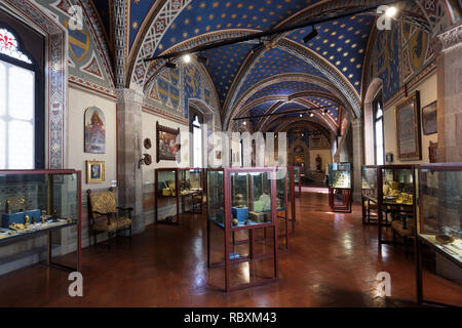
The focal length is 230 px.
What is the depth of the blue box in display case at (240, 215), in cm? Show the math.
Opposite edges: (232, 213), (248, 213)
Actual size ≈ 25.5 cm
Apparent size = 248 - 232 = 16 px
Depth = focal length * actual size / apparent size = 230 * 25.5 / 16 = 366.6 cm
